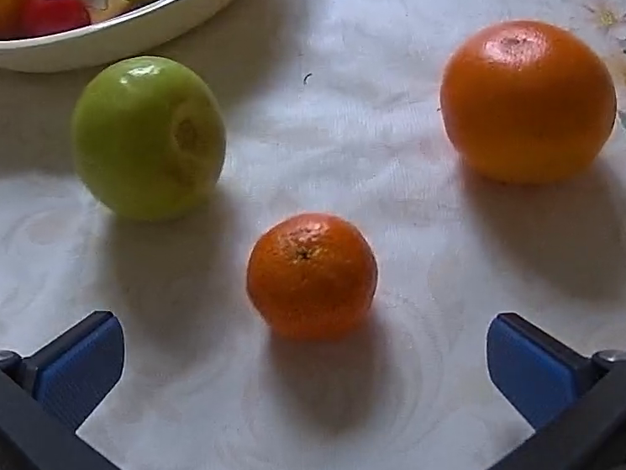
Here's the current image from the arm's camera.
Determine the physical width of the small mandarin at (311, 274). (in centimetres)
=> 3.5 centimetres
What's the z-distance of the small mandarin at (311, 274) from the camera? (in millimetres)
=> 158 millimetres
